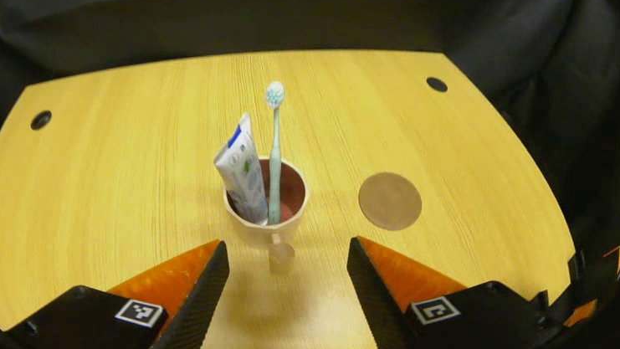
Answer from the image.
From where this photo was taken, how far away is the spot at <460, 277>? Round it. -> roughly 0.30 metres
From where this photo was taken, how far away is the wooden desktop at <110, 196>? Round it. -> roughly 0.29 metres
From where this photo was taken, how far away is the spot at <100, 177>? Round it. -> roughly 0.30 metres
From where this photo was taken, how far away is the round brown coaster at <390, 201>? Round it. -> roughly 0.35 metres
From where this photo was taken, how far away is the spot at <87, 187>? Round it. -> roughly 0.29 metres
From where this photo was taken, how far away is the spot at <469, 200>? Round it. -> roughly 0.37 metres
